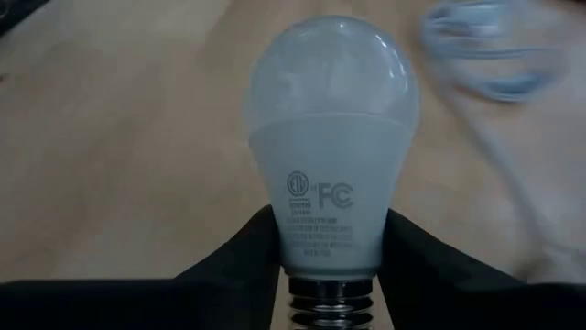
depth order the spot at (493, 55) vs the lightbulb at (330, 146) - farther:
spot at (493, 55)
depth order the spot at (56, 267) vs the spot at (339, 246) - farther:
spot at (56, 267)
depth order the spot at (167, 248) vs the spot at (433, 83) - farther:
spot at (433, 83)
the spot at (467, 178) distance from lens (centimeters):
21.2
